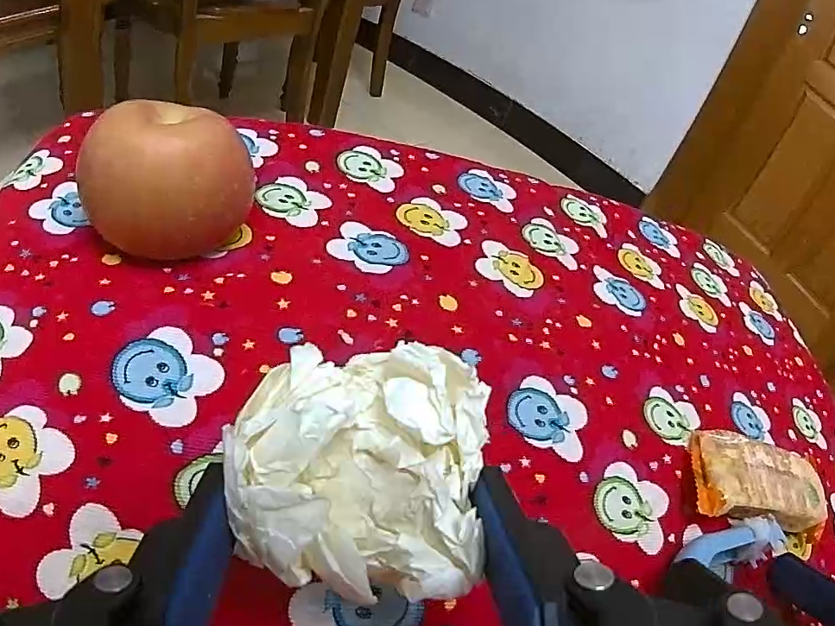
**What width must the gripper clear to close on the crumpled paper ball?**
51 mm

**Looking at this photo, what's the depth of the desk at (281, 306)?**
208 mm

**Work out how far the desk is from the crumpled paper ball at (359, 469).**
121 mm

